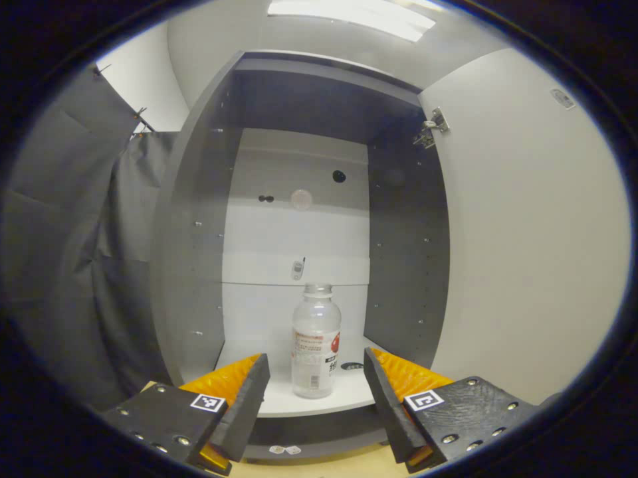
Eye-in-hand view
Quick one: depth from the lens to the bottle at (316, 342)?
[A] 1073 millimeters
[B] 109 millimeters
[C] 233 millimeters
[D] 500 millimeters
C

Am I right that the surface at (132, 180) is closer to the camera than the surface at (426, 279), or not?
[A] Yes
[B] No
B

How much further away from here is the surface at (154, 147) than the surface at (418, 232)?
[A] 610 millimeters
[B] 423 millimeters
B

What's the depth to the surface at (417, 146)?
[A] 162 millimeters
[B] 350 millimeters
B

